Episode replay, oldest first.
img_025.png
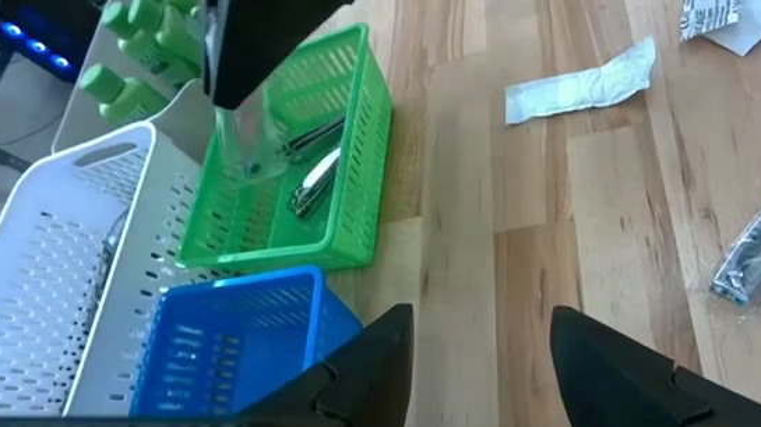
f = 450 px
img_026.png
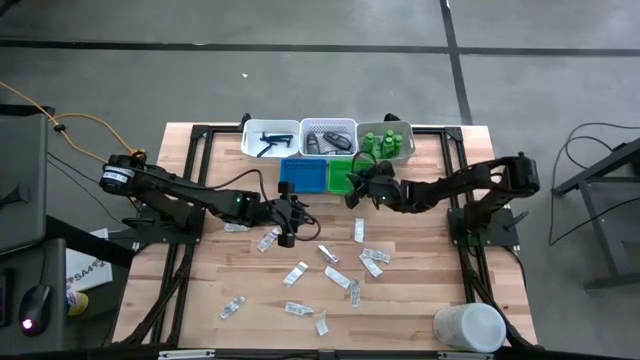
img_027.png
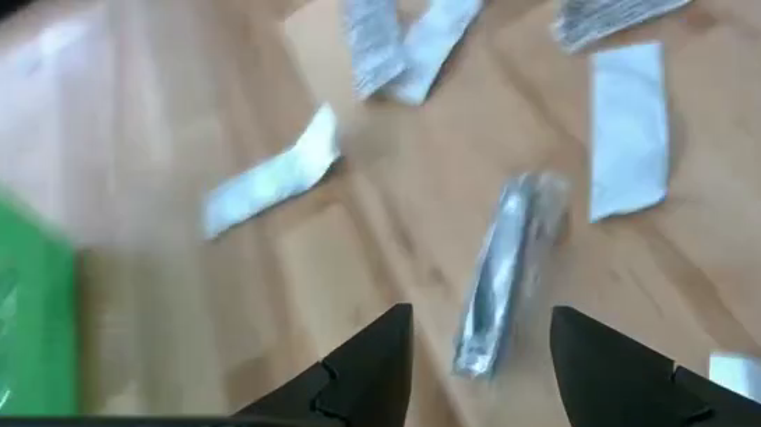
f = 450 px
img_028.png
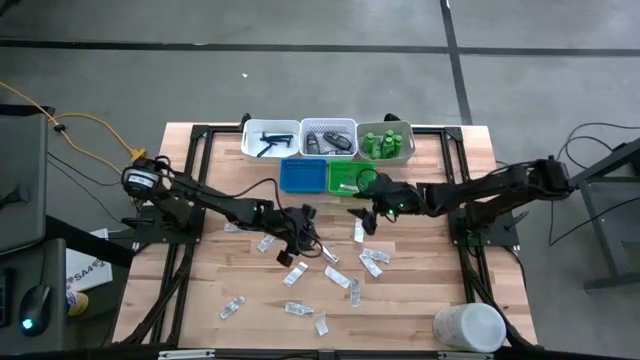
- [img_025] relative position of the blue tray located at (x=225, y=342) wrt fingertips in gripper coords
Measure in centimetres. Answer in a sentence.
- Measured from the fingertips in the gripper frame, the blue tray located at (x=225, y=342) lies 14.5 centimeters to the left, 8.9 centimeters down and 14.4 centimeters forward.
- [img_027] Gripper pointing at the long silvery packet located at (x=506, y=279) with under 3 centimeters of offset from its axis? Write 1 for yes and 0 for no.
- 1
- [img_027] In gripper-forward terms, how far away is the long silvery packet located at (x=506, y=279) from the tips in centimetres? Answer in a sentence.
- Along the tool axis, the long silvery packet located at (x=506, y=279) sits beyond the tool tip by 6.1 centimeters.
